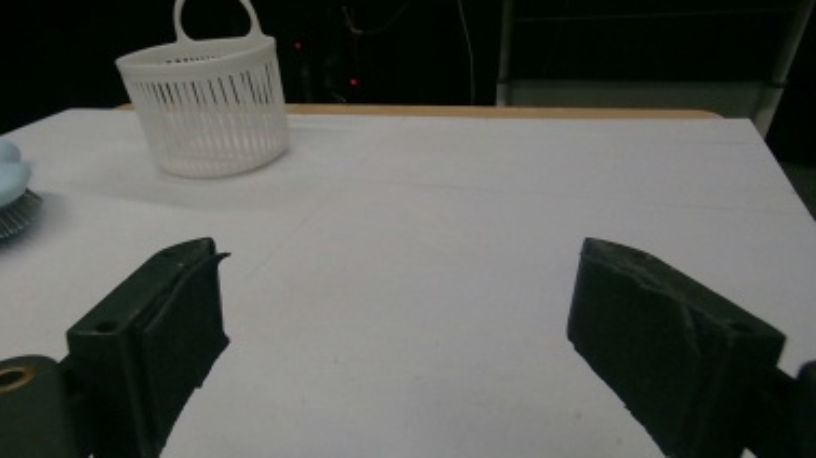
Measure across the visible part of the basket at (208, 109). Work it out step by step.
Actual size ≈ 12.2 cm
Edges: (136, 114), (274, 59)
Size in the image = √((274 - 136)² + (114 - 59)²) = 149 px
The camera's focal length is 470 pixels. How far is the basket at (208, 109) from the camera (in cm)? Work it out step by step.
Depth = focal length × actual size / size in the image = 470 × 12.2 / 149 = 38.5 cm
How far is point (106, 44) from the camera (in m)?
1.408
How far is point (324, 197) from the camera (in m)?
0.340
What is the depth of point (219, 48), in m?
0.419
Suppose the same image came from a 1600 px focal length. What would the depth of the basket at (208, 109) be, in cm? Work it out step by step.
Depth = focal length × actual size / size in the image = 1600 × 12.2 / 149 = 131.0 cm
